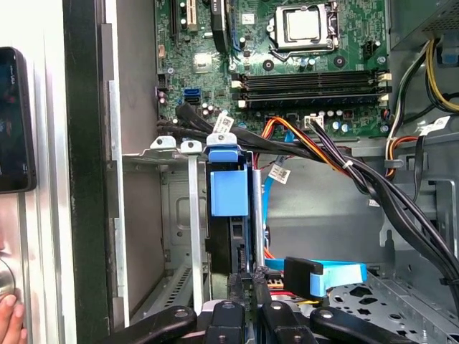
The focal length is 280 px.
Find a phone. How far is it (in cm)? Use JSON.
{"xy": [14, 118], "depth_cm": 32.3}
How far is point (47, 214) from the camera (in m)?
0.335
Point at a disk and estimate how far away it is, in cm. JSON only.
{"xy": [229, 188], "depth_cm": 16.4}
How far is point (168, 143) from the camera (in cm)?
16.5
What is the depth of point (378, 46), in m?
0.288
